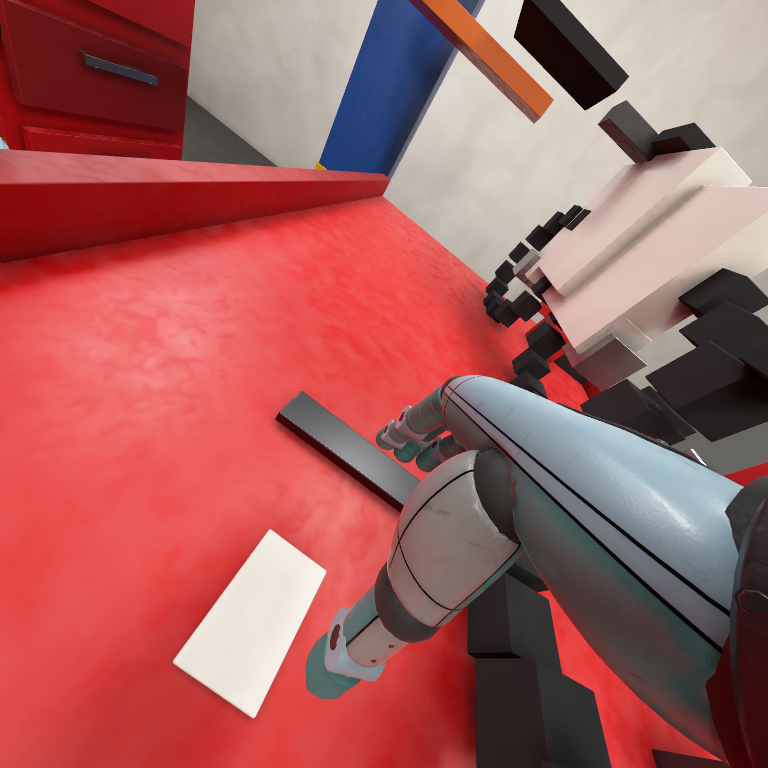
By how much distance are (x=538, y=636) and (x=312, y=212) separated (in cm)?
99.7

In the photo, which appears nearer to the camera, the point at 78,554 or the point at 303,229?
the point at 78,554

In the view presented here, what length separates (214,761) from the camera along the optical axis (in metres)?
0.18

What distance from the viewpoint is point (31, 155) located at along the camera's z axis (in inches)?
11.27

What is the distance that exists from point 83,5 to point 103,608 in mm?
1930

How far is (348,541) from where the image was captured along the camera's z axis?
304mm

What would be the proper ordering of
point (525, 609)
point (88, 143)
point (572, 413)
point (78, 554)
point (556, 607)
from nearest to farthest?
point (572, 413)
point (78, 554)
point (525, 609)
point (556, 607)
point (88, 143)

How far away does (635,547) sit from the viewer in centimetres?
4.8

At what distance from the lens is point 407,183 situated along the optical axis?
124.16 inches

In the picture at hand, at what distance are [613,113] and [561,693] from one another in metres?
1.21

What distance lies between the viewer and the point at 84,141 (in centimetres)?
120.3

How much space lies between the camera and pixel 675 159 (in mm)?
678

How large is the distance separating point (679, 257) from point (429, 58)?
6.177 feet

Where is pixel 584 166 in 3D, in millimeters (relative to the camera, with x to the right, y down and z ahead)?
(1954, -2120, 2720)

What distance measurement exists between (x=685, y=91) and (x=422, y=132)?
7.171 ft

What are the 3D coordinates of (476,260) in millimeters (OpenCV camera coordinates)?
(1135, -1515, 3425)

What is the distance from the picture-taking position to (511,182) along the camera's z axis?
2.92 meters

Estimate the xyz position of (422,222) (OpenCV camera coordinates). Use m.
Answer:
(0.460, -1.931, 3.336)

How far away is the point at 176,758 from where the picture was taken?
0.17 m

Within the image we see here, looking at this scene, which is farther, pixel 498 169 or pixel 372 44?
pixel 498 169

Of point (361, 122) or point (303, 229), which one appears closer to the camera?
point (303, 229)

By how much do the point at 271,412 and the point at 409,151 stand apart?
3.68 meters

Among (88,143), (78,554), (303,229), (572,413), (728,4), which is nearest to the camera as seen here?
(572,413)
